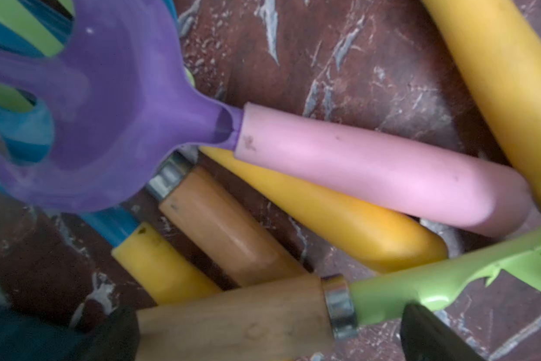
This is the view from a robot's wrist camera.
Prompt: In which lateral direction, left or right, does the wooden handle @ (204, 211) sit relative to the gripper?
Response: left

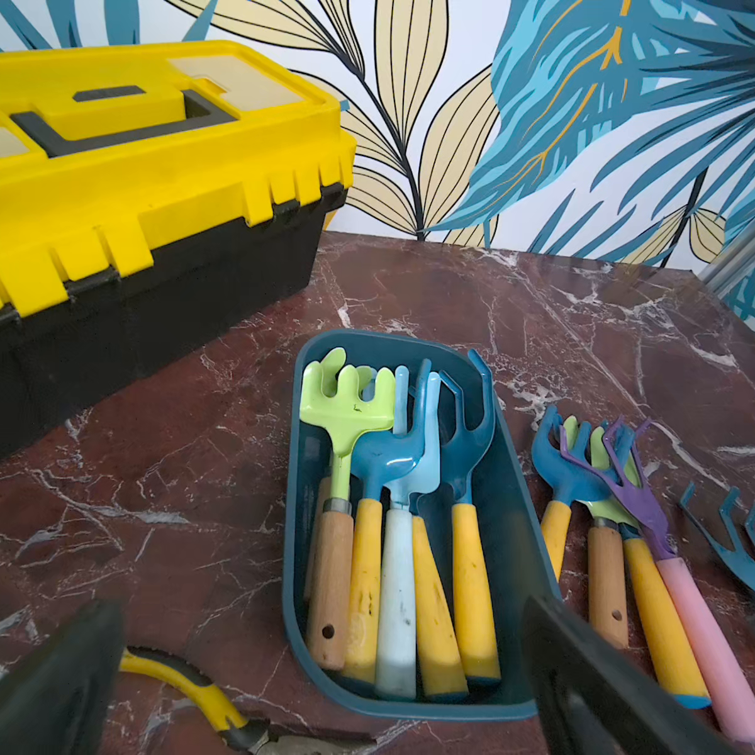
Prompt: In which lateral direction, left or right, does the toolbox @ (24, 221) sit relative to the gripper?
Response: left

